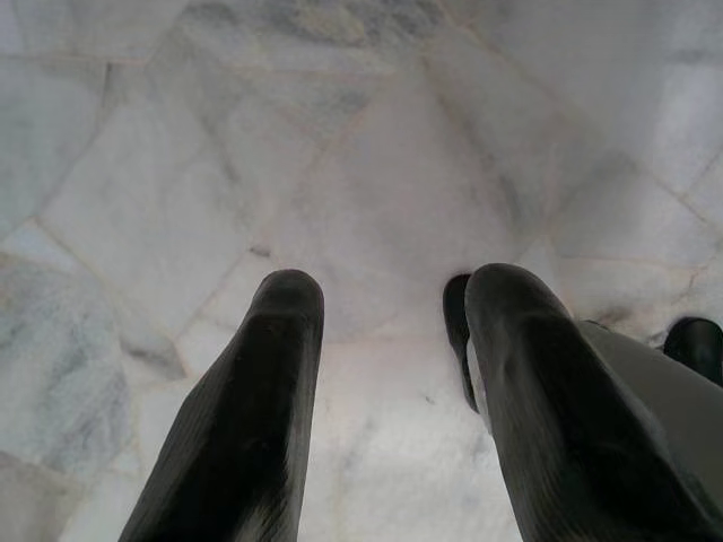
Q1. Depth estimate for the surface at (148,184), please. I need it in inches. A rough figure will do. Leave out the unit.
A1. 28

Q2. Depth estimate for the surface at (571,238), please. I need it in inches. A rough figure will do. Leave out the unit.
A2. 25

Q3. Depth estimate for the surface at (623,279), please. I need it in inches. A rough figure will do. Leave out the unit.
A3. 25

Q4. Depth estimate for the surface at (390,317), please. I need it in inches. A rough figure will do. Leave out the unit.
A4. 26

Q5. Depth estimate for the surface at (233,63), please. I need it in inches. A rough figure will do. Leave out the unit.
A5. 27

